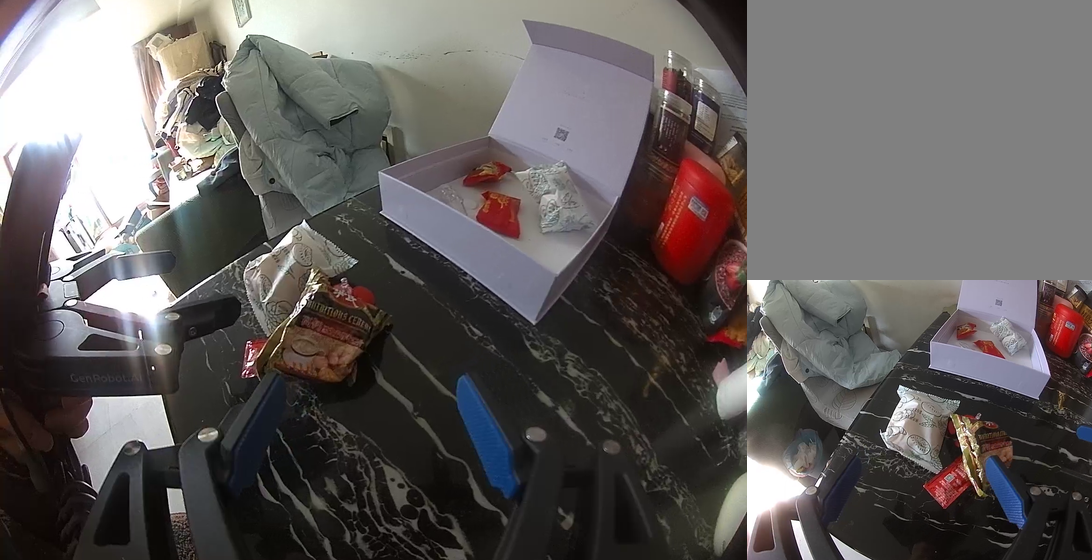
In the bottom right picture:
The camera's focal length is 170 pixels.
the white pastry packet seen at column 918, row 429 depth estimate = 19.4 centimetres
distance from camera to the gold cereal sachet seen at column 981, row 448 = 16.4 centimetres
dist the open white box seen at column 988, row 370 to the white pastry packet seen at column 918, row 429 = 16.8 centimetres
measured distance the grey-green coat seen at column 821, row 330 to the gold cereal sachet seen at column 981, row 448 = 74.2 centimetres
